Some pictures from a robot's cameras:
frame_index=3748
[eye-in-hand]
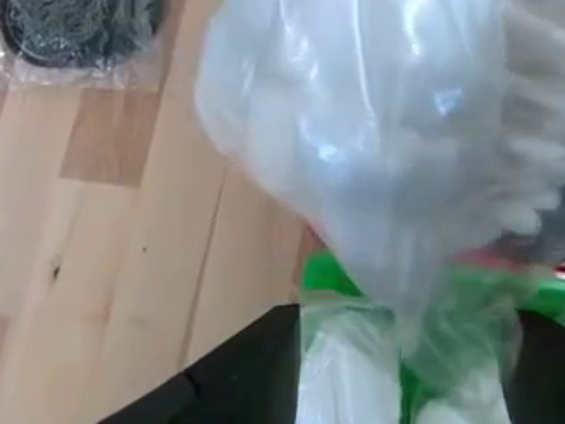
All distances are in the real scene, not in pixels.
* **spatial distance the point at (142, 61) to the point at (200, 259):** 115 millimeters
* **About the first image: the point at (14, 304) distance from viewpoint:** 294 millimeters
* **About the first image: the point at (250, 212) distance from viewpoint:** 279 millimeters
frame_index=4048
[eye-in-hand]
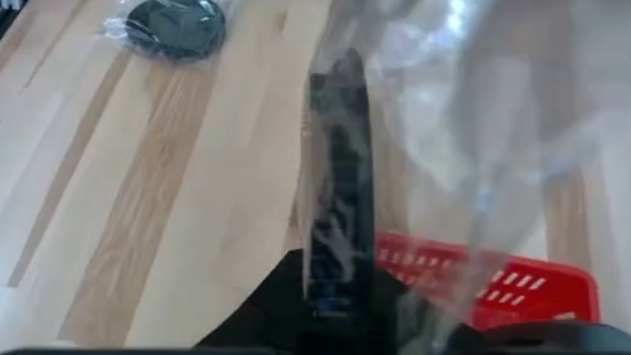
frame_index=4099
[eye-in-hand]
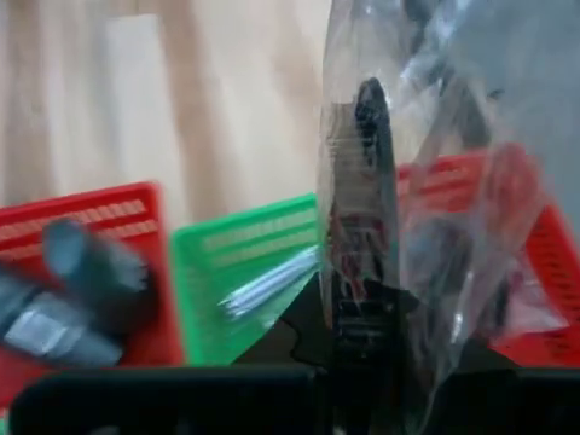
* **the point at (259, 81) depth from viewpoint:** 345 millimeters
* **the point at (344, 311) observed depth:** 72 millimeters
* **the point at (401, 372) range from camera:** 67 millimeters
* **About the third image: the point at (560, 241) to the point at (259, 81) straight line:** 262 millimeters
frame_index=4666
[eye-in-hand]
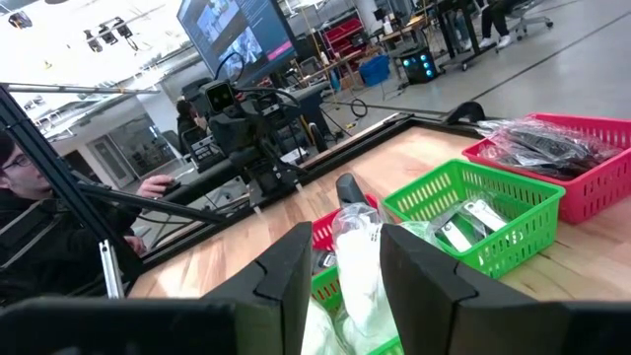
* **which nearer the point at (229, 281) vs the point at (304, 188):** The point at (229, 281)
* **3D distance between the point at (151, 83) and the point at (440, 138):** 4811 millimeters
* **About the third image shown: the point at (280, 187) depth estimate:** 305 millimeters
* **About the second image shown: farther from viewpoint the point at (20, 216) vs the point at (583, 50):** The point at (583, 50)
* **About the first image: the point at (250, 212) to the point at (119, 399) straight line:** 108 millimeters
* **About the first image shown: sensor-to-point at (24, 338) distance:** 289 millimeters
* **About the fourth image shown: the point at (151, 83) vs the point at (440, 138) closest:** The point at (440, 138)
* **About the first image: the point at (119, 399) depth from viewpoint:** 270 millimeters
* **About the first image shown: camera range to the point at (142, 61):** 312 millimeters
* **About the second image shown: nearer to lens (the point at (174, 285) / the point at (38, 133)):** The point at (174, 285)
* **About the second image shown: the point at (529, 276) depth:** 223 millimeters
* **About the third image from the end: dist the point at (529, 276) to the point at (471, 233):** 61 millimeters
